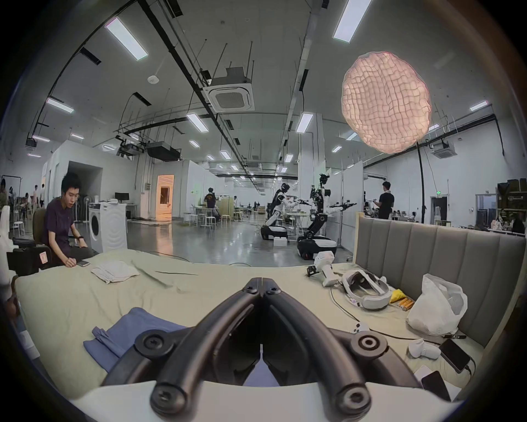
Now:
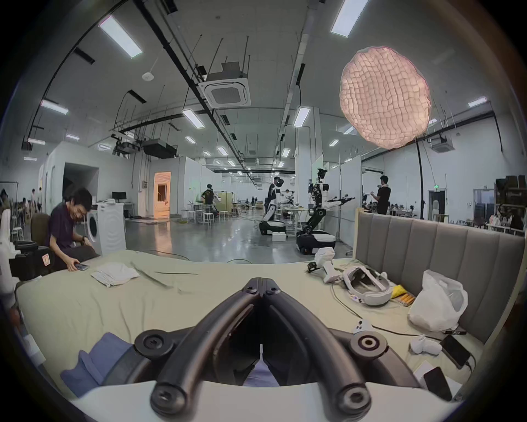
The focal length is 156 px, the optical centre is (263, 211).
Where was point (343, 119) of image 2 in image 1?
[345, 125]
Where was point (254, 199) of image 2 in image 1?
[256, 204]
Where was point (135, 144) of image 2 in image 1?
[139, 146]
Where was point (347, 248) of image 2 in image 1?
[348, 254]
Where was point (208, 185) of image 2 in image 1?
[210, 189]
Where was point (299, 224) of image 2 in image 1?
[300, 229]
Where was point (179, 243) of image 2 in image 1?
[180, 245]
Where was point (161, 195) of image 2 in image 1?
[163, 198]
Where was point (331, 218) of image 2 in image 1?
[333, 224]
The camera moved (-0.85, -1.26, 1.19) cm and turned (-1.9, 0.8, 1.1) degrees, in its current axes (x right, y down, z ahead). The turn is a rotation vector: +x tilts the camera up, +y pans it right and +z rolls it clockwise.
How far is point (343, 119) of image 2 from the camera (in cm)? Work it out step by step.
Same point in image 1: (345, 125)
Lens distortion: too large to triangulate
Depth: about 566.4 cm
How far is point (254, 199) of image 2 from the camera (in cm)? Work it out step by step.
Same point in image 1: (256, 204)
Lens distortion: small
Without the rotation = (256, 204) rotated by (1.9, -0.8, -1.1) degrees = (254, 199)
Parallax in x = 254 - 254 = 0 px, too small to triangulate
Depth: about 702.2 cm
